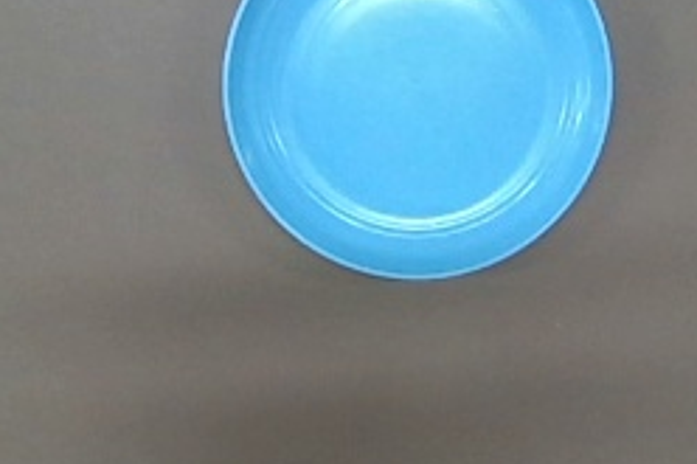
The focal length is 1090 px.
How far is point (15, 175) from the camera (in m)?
0.587
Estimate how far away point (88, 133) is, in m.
0.583
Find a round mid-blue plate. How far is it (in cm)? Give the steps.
Location: (417, 49)
Edge pixels: (226, 84), (611, 84)
Apparent size = 611 − 226 = 385 px
Physical size ≈ 19.5 cm
Depth = focal length × physical size ÷ apparent size = 1090 × 19.5 ÷ 385 = 55.2 cm
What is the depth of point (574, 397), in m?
0.607
